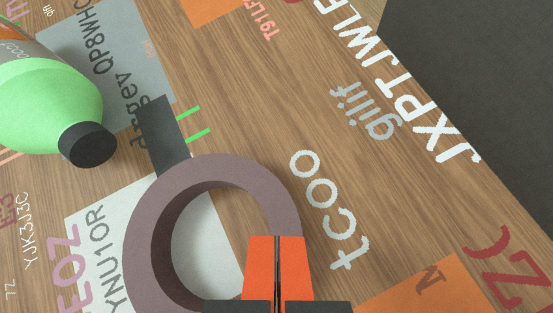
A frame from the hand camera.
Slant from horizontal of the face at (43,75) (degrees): 50
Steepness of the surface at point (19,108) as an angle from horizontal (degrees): 34
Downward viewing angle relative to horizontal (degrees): 71
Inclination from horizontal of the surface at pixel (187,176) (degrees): 0
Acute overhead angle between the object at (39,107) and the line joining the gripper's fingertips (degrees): 36
